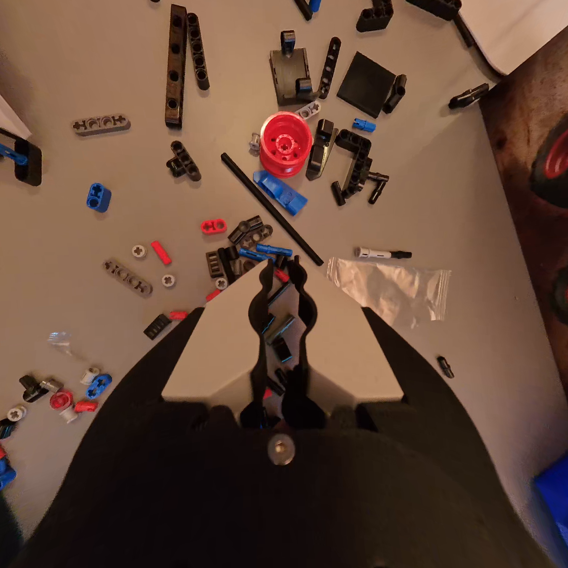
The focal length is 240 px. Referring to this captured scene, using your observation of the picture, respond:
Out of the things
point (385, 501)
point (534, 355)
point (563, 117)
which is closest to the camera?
point (385, 501)

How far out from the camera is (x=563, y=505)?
6.60 inches

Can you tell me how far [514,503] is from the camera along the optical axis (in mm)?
188

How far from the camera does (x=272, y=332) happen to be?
6.34 inches

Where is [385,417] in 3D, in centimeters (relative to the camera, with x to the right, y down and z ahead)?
(2.5, 3.3, 5.9)

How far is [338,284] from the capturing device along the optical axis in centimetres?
16.6

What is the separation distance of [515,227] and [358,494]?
22.9 cm

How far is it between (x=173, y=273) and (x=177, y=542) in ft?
0.443

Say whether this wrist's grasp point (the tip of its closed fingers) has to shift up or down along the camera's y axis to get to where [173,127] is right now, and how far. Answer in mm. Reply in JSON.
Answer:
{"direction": "up", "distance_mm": 84}

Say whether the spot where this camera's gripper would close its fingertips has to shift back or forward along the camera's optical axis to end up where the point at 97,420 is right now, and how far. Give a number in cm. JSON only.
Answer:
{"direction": "back", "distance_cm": 9.5}

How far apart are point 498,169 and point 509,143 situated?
0.058 ft

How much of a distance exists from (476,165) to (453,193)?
0.028m

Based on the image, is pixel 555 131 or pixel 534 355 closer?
pixel 555 131

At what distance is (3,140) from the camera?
137 mm

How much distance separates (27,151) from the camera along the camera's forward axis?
0.133 metres

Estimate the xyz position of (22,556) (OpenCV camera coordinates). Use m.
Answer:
(-0.043, 0.045, 0.040)

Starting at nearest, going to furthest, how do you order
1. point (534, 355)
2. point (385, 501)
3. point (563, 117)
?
point (385, 501) < point (563, 117) < point (534, 355)

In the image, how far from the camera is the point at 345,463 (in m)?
0.047

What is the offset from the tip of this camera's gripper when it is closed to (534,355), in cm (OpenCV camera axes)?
(19.6, 7.1, 3.5)

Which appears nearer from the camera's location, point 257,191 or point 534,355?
point 257,191

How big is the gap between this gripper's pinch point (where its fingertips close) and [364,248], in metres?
0.060

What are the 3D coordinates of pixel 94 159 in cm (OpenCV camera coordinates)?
(-11.5, -7.5, 14.5)

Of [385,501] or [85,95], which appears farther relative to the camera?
[85,95]

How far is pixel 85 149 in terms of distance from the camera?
0.472 feet

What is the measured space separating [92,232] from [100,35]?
0.387ft

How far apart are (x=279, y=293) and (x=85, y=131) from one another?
0.489 ft

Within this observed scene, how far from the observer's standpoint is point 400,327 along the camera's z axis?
0.567 feet
